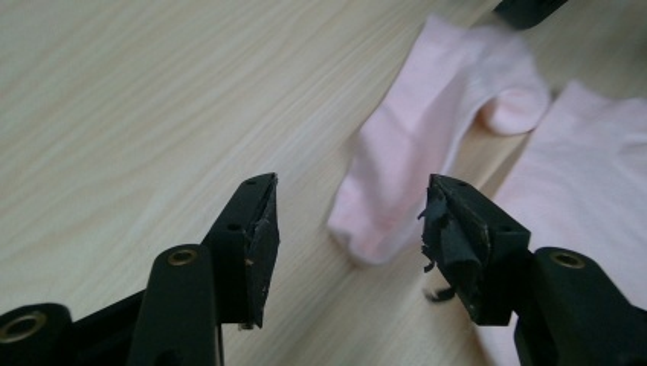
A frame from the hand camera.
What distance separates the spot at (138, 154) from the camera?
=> 17.7 cm
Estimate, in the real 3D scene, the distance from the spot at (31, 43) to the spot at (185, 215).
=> 16.1 cm
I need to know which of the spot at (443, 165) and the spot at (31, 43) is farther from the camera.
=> The spot at (31, 43)
